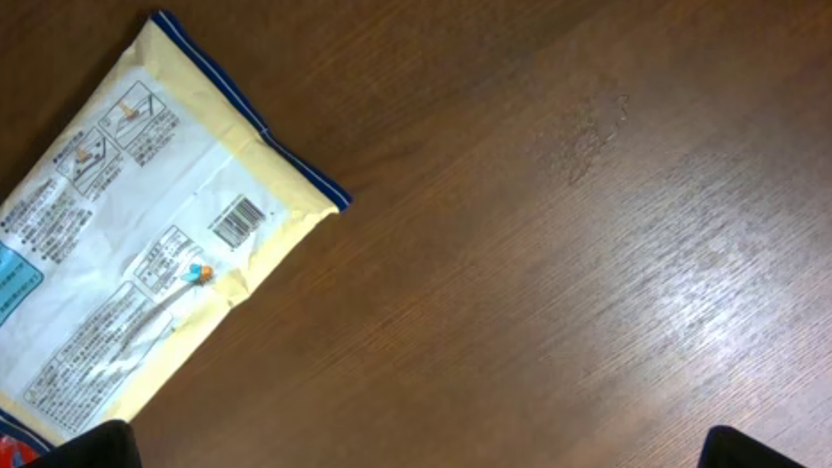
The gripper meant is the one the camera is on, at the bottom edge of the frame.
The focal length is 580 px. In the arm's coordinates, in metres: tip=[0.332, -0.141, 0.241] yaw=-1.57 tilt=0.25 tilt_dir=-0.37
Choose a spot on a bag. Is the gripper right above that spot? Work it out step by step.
Bag: pixel (165, 202)
Spot straight below the gripper: (379, 221)
Offset right in the image ≈ -0.111 m
Offset up in the image ≈ 0.016 m
Image right, in the arm's axes = (cos(yaw), sin(yaw)) = (cos(-1.57), sin(-1.57)) = (0.001, -1.000)
Image up, in the arm's axes = (-sin(yaw), cos(yaw)) = (1.000, 0.001)
Move = offset right × image right + offset up × image up = -0.111 × (0.001, -1.000) + 0.016 × (1.000, 0.001) = (0.016, 0.111) m
Target = tip + move = (0.332, -0.141) + (0.016, 0.111) = (0.348, -0.030) m
Length of the move = √(0.016² + 0.111²) = 0.112 m
Lined up (within 0.02 m)? 0.112 ≥ 0.02, so no
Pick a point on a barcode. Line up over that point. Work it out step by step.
Barcode: pixel (240, 220)
Spot straight below the gripper: (379, 221)
Offset right in the image ≈ -0.073 m
Offset up in the image ≈ 0.006 m
Image right, in the arm's axes = (cos(yaw), sin(yaw)) = (cos(-1.57), sin(-1.57)) = (0.001, -1.000)
Image up, in the arm's axes = (-sin(yaw), cos(yaw)) = (1.000, 0.001)
Move = offset right × image right + offset up × image up = -0.073 × (0.001, -1.000) + 0.006 × (1.000, 0.001) = (0.006, 0.073) m
Target = tip + move = (0.332, -0.141) + (0.006, 0.073) = (0.338, -0.068) m
Length of the move = √(0.006² + 0.073²) = 0.073 m
Lined up before moving (within 0.02 m)? 0.073 ≥ 0.02, so no
